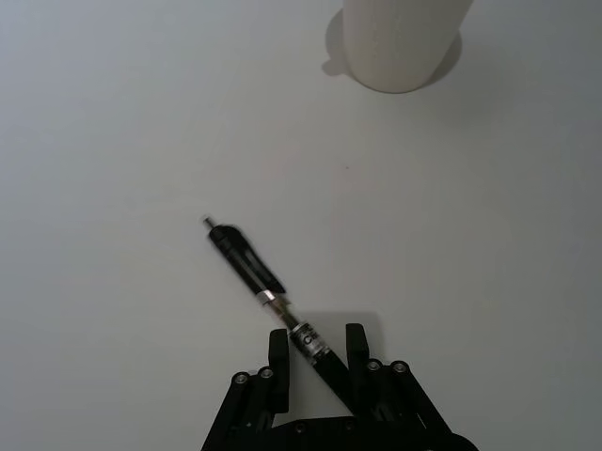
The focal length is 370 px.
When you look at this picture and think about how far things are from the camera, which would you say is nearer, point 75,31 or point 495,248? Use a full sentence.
Between point 495,248 and point 75,31, the nearer to the camera turns out to be point 495,248.
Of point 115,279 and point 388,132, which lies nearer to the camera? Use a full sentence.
Point 115,279 and point 388,132 differ in depth, and the closer of them is point 115,279.
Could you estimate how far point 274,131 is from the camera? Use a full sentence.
Point 274,131 lies at roughly 234 millimeters from the camera.
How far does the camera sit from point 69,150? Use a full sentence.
The camera sees point 69,150 at a depth of 230 millimeters.
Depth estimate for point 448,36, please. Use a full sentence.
As far as I can tell, point 448,36 is 201 millimeters from the camera.
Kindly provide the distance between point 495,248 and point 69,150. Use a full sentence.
Between point 495,248 and point 69,150, the distance is 261 millimeters.
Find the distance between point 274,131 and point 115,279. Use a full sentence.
A straight line from point 274,131 to point 115,279 would be 127 millimeters long.
